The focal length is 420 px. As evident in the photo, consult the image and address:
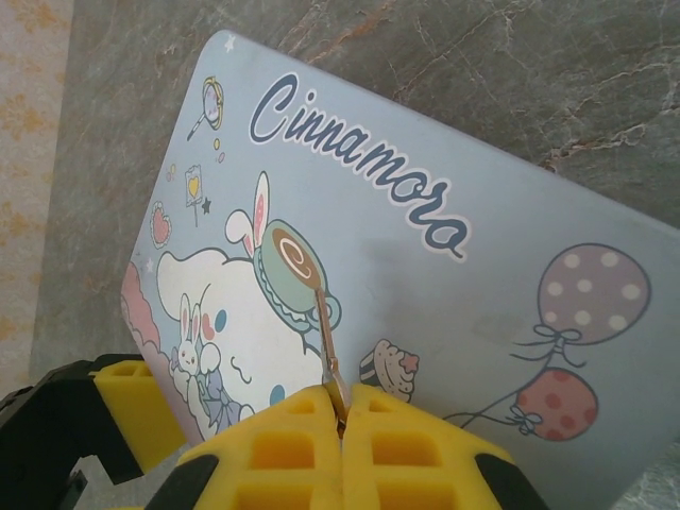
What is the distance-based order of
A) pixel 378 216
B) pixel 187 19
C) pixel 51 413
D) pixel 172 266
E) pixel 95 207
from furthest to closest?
pixel 95 207 → pixel 187 19 → pixel 51 413 → pixel 172 266 → pixel 378 216

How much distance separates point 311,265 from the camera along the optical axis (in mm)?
109

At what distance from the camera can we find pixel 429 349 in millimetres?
85

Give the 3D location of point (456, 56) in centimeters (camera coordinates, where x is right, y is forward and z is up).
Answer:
(4.6, 17.1, 8.1)

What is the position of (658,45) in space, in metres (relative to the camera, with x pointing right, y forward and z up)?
(0.096, 0.127, 0.063)

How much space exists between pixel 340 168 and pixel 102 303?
373 millimetres

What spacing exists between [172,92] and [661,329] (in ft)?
1.17

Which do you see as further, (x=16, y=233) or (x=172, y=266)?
(x=16, y=233)

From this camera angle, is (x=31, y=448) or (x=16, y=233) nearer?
(x=31, y=448)

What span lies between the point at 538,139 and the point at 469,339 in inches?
3.89

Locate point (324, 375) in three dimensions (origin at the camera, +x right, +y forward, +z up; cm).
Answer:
(-0.4, 9.0, -2.7)

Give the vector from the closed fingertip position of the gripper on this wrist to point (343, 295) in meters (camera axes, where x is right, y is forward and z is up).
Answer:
(-0.001, 0.008, 0.024)

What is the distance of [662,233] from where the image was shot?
6.3cm

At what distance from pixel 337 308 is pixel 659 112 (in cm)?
11.5

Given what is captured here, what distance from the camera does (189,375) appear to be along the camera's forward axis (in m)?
0.14

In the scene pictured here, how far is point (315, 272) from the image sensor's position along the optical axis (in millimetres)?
108

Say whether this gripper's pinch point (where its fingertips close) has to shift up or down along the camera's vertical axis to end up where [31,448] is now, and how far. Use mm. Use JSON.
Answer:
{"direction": "down", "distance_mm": 46}

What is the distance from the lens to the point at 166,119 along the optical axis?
336 mm

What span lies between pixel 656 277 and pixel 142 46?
17.19 inches

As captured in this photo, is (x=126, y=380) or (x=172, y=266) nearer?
(x=172, y=266)

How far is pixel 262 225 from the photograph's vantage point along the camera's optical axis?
123mm

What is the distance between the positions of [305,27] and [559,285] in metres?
0.22

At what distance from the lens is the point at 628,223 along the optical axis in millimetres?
65

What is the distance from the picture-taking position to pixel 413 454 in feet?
0.24

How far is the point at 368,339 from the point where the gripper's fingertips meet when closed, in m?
0.02

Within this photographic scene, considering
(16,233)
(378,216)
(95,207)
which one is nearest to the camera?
(378,216)

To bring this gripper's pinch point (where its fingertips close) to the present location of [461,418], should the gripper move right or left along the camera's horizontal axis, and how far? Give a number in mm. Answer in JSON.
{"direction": "right", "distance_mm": 22}
